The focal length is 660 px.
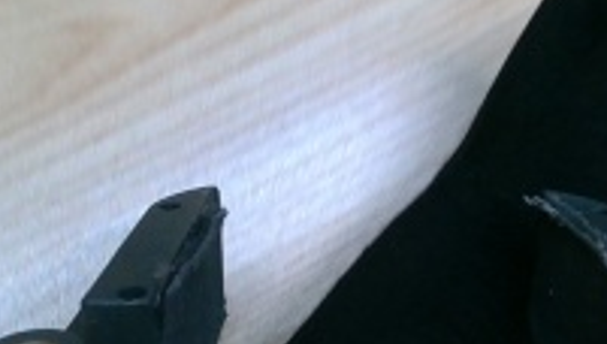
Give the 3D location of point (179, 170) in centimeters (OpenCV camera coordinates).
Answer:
(-2.3, 0.0, 12.3)

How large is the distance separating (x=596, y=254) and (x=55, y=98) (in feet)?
0.320

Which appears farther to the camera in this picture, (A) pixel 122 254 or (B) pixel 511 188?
(B) pixel 511 188

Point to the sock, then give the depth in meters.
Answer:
[581,98], 0.119 meters

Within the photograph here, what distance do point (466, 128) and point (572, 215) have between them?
49mm

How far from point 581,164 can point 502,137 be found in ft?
0.048

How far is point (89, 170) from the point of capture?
11.9 cm

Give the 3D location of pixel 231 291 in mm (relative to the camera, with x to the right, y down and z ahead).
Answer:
(-13, 21, 113)

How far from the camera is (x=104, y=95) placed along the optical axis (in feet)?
0.418

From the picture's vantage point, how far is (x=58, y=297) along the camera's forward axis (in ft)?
0.353

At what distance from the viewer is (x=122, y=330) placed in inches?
2.68

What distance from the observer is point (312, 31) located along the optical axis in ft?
0.470

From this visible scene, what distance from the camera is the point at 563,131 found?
0.117m

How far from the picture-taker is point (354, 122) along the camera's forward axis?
0.134 m

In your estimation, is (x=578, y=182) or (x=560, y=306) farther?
(x=578, y=182)

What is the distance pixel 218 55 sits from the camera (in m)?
0.136

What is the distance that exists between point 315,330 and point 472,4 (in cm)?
9.4

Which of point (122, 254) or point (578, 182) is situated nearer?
point (122, 254)
